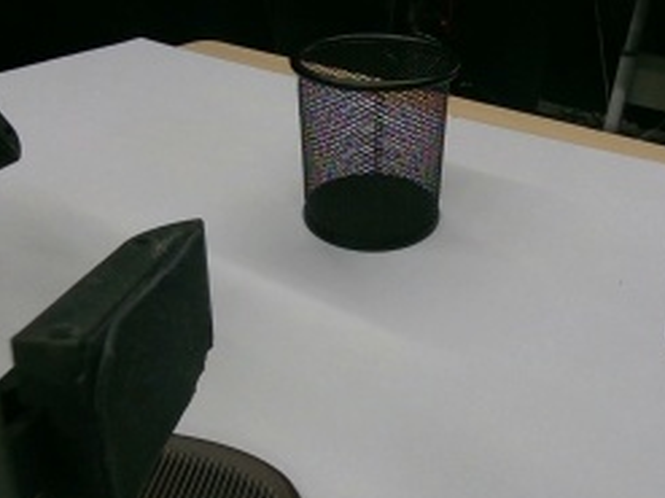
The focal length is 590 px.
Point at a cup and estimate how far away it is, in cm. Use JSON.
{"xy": [348, 82], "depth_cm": 27.6}
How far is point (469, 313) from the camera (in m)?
0.287
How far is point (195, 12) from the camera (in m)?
1.550
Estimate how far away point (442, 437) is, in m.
0.225
